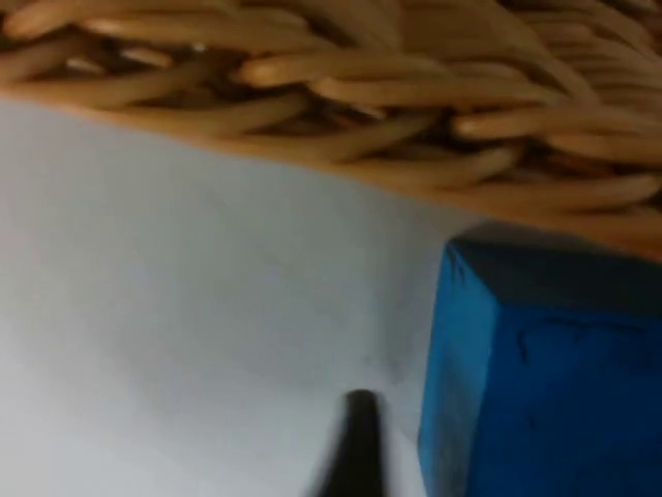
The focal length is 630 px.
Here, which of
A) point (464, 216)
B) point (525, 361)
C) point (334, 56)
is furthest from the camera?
point (464, 216)

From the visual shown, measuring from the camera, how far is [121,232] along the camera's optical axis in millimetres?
135

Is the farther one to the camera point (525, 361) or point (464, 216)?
point (464, 216)

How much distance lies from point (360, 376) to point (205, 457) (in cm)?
4.1

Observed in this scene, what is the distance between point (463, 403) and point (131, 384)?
0.078 metres

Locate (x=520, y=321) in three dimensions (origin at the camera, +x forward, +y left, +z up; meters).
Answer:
(0.087, -0.026, -0.008)

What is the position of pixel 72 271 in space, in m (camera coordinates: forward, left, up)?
(0.138, 0.056, -0.001)

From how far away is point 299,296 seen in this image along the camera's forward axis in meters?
0.136

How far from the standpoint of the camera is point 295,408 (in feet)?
0.467

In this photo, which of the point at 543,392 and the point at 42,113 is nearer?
the point at 543,392

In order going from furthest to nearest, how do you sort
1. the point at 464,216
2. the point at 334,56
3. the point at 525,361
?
the point at 464,216 → the point at 525,361 → the point at 334,56

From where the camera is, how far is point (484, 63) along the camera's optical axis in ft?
0.249

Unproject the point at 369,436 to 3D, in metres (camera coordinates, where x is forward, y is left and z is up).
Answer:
(0.095, -0.006, -0.026)

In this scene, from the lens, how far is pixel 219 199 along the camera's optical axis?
0.435ft

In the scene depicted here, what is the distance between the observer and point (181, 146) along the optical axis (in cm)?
13.0

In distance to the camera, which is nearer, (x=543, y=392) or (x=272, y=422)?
(x=543, y=392)

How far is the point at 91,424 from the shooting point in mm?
146

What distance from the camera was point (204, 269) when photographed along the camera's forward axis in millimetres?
136

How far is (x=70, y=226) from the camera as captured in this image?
0.135m

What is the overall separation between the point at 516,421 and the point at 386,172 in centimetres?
4.3

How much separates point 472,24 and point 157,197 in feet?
0.242

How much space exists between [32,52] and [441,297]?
0.278ft

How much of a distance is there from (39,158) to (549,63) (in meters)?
0.103
